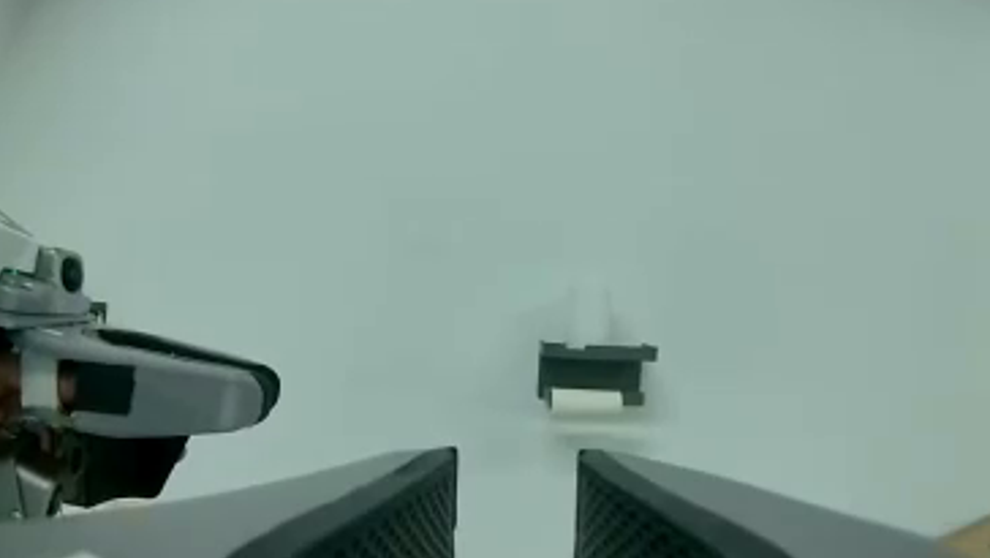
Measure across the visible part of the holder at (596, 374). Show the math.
Physical size ≈ 16.5 cm
Edges: (540, 373), (640, 376)
Apparent size = √((640 − 540)² + (376 − 373)²) = 100 px
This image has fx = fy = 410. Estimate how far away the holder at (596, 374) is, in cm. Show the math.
Depth = focal length × physical size ÷ apparent size = 410 × 16.5 ÷ 100 = 67.7 cm
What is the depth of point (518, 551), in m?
0.589
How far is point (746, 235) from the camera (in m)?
0.684
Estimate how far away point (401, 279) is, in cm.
68.1
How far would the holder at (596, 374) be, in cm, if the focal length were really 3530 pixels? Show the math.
Depth = focal length × physical size ÷ apparent size = 3530 × 16.5 ÷ 100 = 582.5 cm
